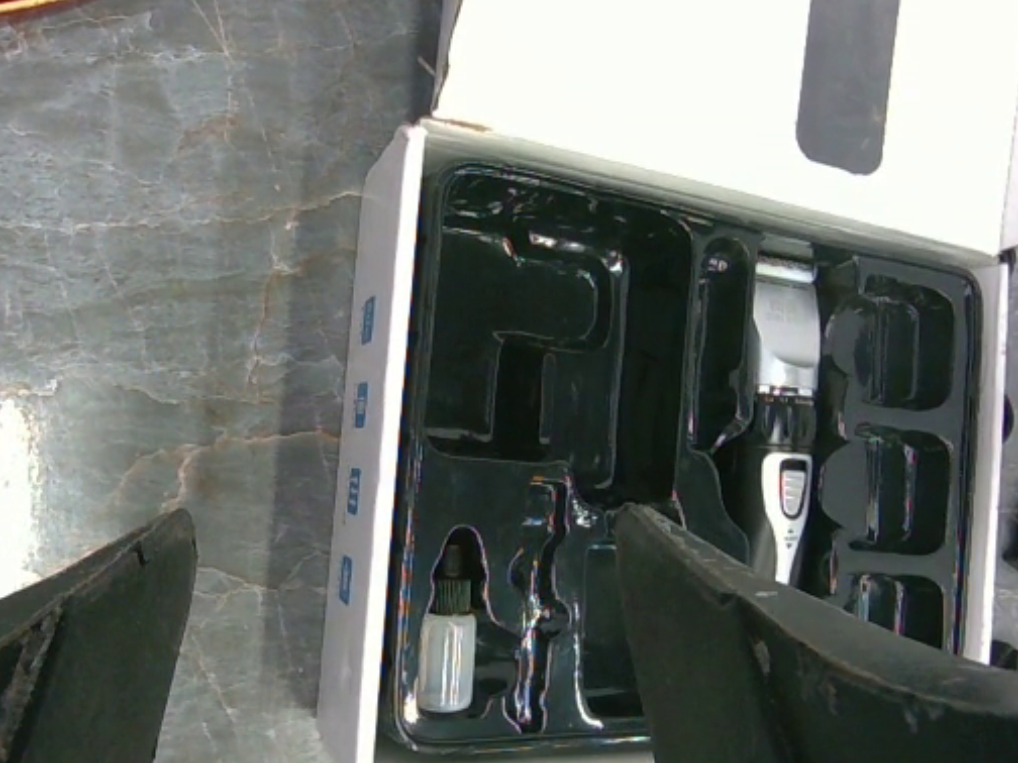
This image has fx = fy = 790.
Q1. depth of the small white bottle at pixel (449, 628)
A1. 0.257 m

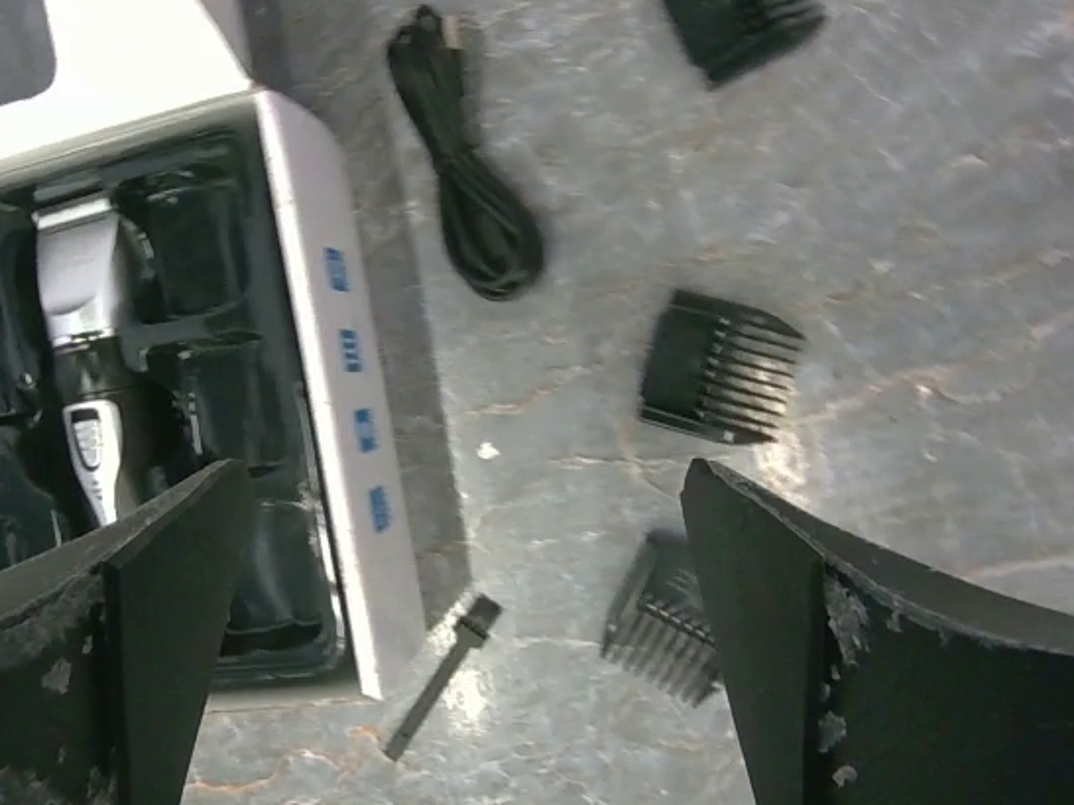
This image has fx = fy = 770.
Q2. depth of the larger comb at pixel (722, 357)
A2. 0.273 m

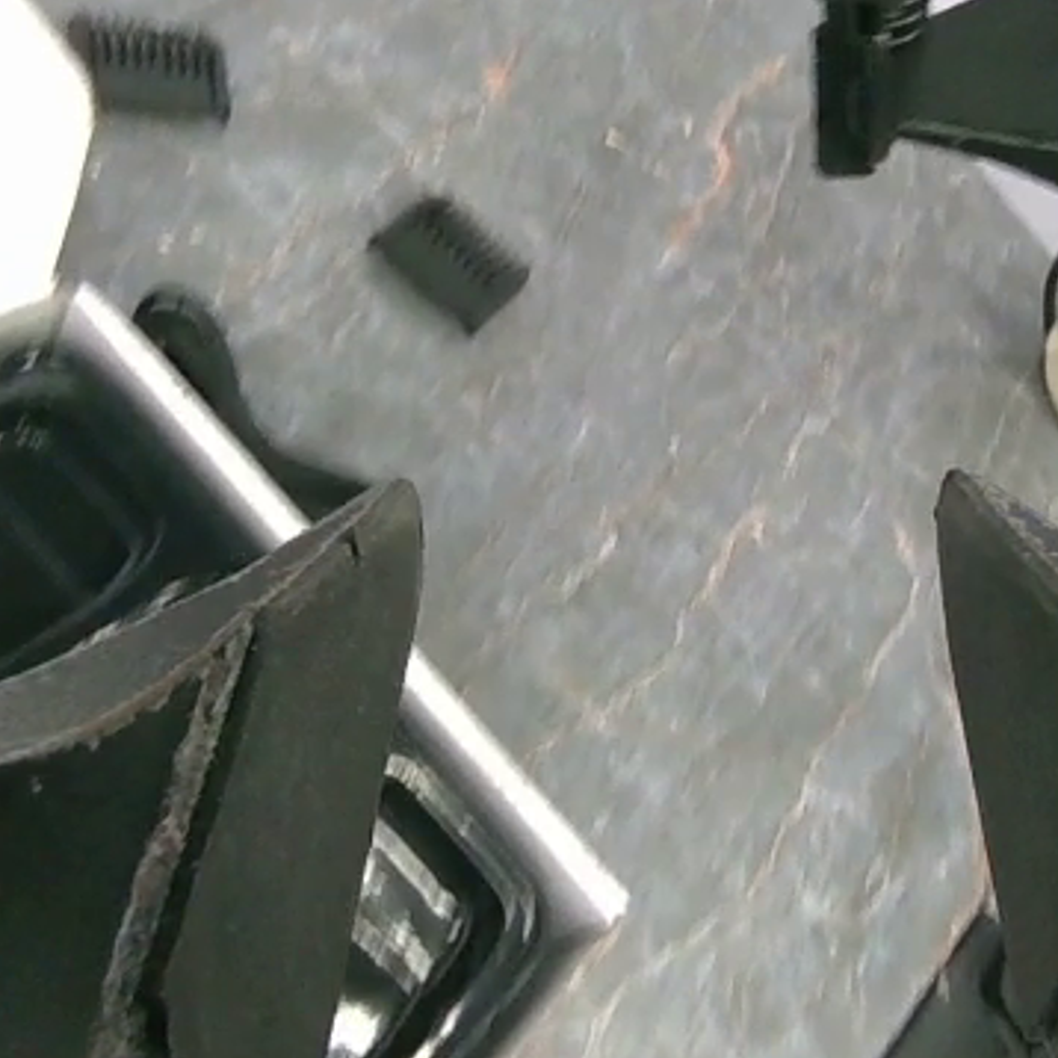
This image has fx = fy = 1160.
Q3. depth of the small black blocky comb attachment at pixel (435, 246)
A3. 0.418 m

